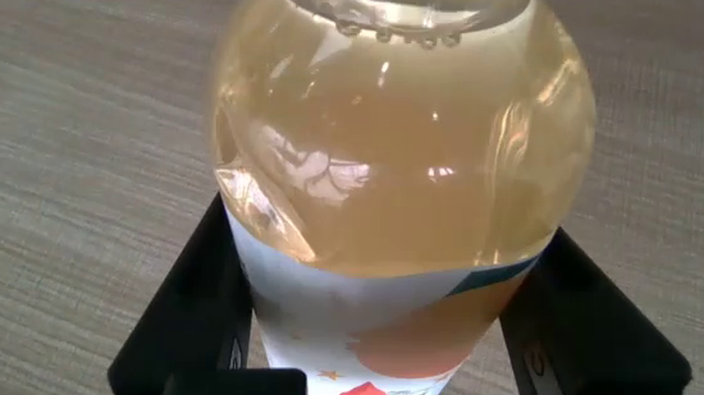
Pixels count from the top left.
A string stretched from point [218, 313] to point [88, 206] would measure 16 cm.
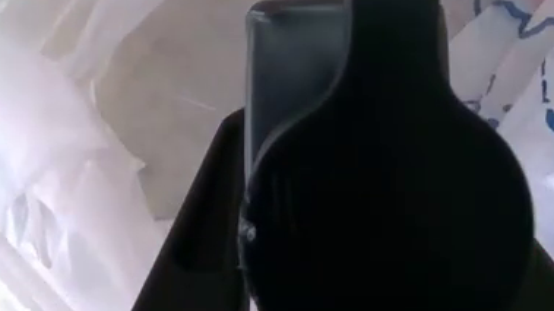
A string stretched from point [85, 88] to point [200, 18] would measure 6 cm.
